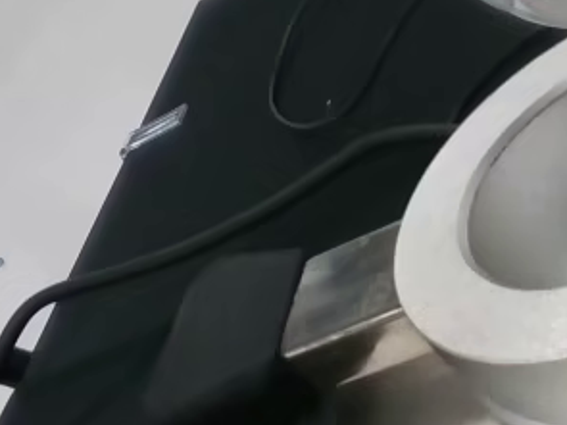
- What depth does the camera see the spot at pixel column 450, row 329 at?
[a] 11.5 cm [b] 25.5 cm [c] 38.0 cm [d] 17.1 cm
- [d] 17.1 cm
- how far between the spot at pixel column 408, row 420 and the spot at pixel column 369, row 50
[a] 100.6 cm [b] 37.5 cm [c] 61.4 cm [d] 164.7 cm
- [b] 37.5 cm
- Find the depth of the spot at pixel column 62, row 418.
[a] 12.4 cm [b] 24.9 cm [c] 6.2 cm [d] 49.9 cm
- [d] 49.9 cm
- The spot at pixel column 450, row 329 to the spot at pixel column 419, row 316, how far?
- 0.8 cm.
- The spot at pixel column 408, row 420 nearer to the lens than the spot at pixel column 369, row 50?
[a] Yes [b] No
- [a] Yes
